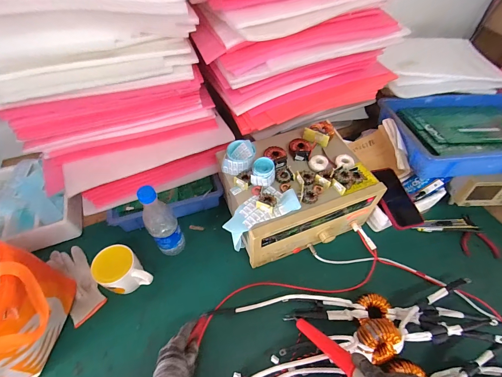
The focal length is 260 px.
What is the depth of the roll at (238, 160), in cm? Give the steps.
Opposite edges: (237, 140), (237, 175)
True size ≈ 8.0 cm
Size in pixels = 175 − 140 = 35 px
Distance from the camera = focal length × true size ÷ size in pixels = 260 × 8.0 ÷ 35 = 59.4 cm
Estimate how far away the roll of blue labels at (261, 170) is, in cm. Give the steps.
Opposite edges: (263, 156), (263, 187)
True size ≈ 6.4 cm
Size in pixels = 187 − 156 = 31 px
Distance from the camera = focal length × true size ÷ size in pixels = 260 × 6.4 ÷ 31 = 53.7 cm
